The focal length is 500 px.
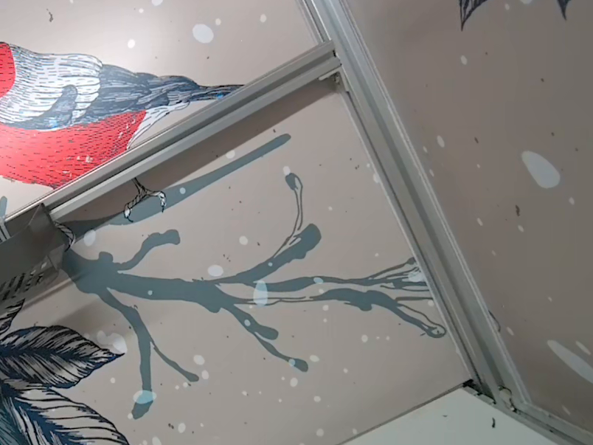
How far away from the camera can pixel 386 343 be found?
27.49 inches

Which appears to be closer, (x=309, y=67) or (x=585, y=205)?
(x=585, y=205)

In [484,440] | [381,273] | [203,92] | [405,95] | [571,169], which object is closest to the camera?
[571,169]

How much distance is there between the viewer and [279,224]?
2.194 ft

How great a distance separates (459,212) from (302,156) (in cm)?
18.5

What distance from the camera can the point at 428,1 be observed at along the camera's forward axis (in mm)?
485

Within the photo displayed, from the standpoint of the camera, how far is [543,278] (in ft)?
1.78

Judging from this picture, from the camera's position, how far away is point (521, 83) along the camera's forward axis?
43.7 centimetres

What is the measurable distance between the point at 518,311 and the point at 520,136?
0.22m

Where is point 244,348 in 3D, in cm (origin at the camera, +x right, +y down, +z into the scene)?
(-7.1, 15.6, 65.9)

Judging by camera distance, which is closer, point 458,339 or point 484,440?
point 484,440

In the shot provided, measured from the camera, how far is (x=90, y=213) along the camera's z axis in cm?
61.4

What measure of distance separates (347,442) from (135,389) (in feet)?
0.94

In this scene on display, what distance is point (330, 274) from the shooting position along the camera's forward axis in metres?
0.68

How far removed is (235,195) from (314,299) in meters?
0.16

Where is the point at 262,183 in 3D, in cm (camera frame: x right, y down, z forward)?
(-4.9, -4.7, 66.3)

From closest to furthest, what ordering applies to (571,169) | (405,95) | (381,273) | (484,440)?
(571,169) → (484,440) → (405,95) → (381,273)

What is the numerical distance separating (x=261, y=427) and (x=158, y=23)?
20.17 inches

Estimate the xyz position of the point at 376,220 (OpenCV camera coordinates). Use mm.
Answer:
(91, -1, 694)

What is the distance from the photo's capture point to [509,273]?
594mm

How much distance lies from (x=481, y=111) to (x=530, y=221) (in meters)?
0.10

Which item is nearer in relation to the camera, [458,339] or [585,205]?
[585,205]

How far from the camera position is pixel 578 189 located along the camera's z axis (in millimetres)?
442
